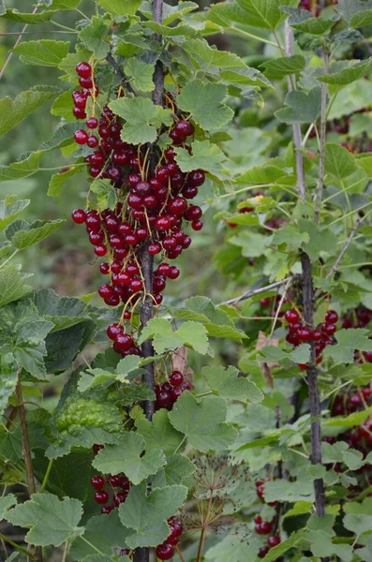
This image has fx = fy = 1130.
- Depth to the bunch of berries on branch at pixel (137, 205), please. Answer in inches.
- 26.5 in
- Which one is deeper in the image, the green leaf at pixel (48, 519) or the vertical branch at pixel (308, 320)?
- The vertical branch
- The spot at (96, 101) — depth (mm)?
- 671 mm
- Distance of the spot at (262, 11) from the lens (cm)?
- 79.5 cm
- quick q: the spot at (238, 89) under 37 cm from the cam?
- No
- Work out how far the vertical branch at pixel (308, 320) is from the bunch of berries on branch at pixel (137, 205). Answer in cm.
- 21.2 cm
